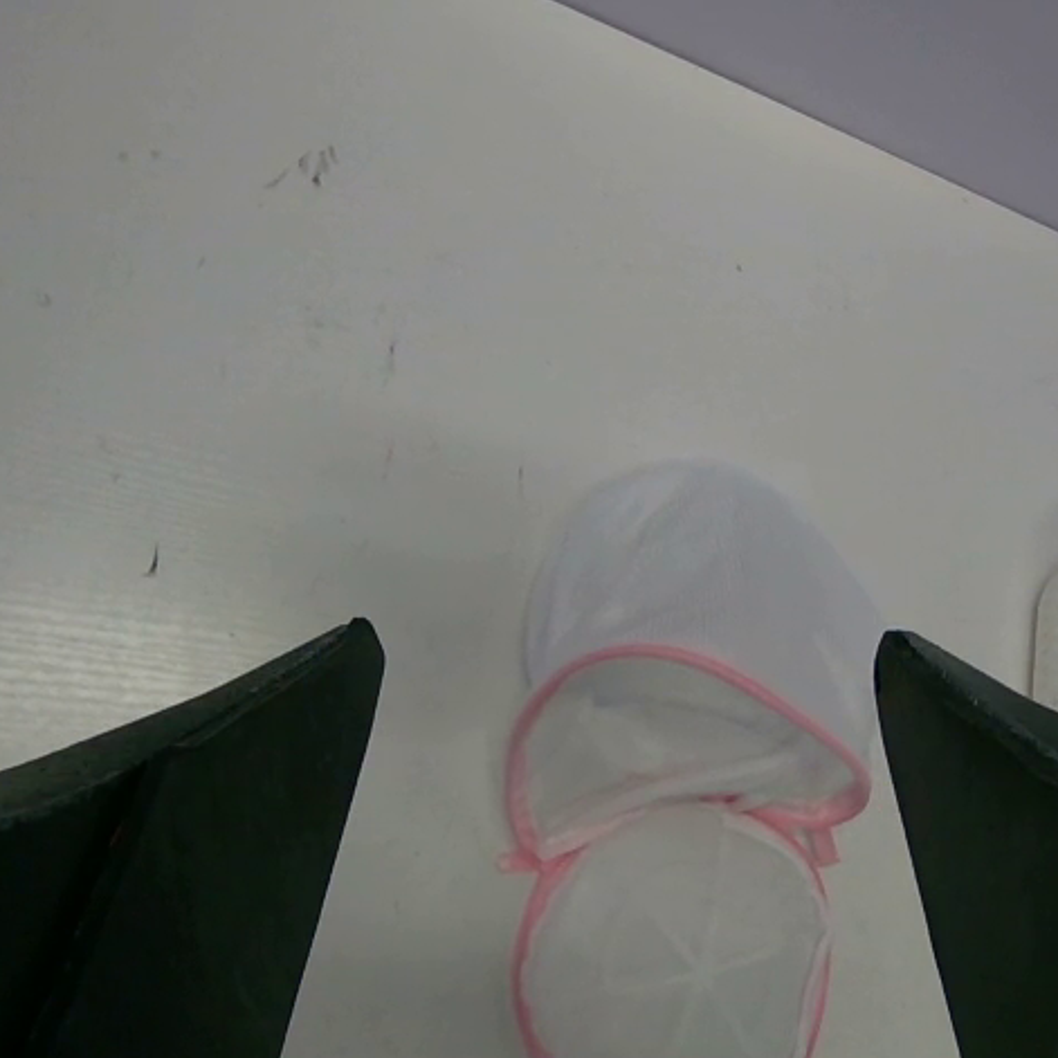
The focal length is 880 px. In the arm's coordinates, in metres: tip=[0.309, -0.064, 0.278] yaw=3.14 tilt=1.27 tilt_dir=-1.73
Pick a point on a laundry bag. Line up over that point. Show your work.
Laundry bag: at (686, 762)
Where the gripper would land: (365, 768)
Error right in the image ~ 0.154 m
Error up in the image ~ 0.011 m
Image right, in the arm's axes = (cos(yaw), sin(yaw)) = (cos(3.14), sin(3.14)) = (-1.000, 0.002)
Image up, in the arm's axes = (-sin(yaw), cos(yaw)) = (-0.002, -1.000)
Move = error right * image right + error up * image up = 0.154 * (-1.000, 0.002) + 0.011 * (-0.002, -1.000) = (-0.154, -0.011) m
Target = tip + move = (0.309, -0.064) + (-0.154, -0.011) = (0.155, -0.075) m
Length of the move = sqrt((-0.154)**2 + (-0.011)**2) = 0.154 m
Lined up already (within 0.02 m)? 0.154 >= 0.02, so no
